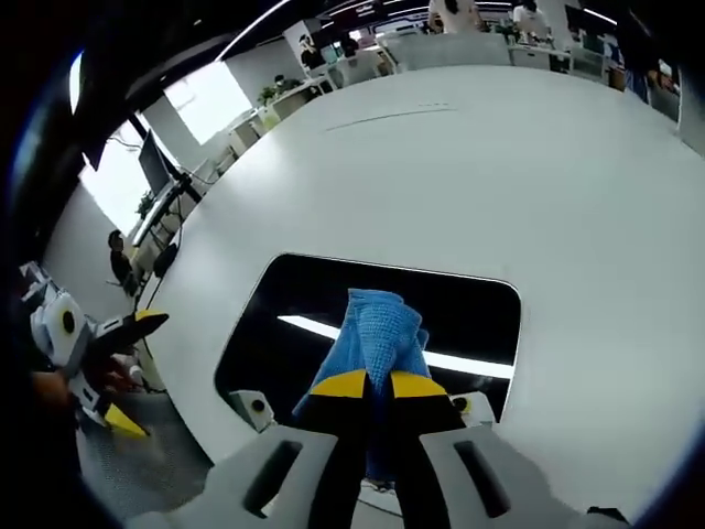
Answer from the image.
What distance separates the spot at 435,196 from the camera, in centimeters? Roughly is fine. Digits only.
20

Estimate the distance between the camera and the spot at 236,103. Give it in centimeters. Roughly is fine. Digits only.
333

Which of these is closer to the viewer: the spot at 499,112 or the spot at 321,334?
spot at 321,334

Quick one: depth of the spot at 228,338, in centimeters? Roughly is fine. Digits only.
19

What is the depth value of the spot at 250,193, in centimeters? Roughly is fine. Digits only.
39

